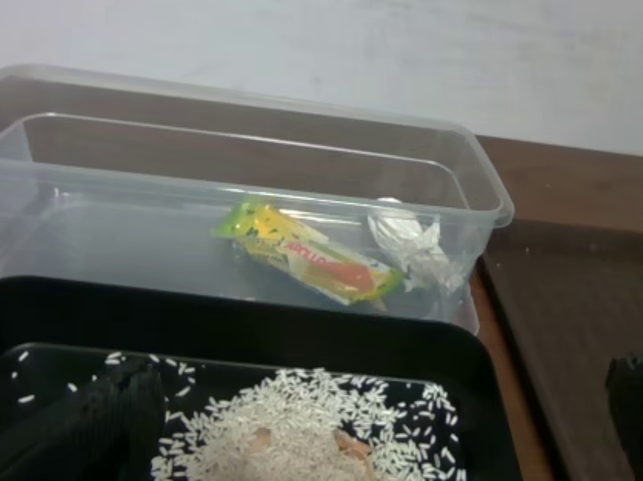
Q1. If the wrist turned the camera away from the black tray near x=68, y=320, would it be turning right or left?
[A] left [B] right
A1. B

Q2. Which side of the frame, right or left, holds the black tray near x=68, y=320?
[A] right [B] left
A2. B

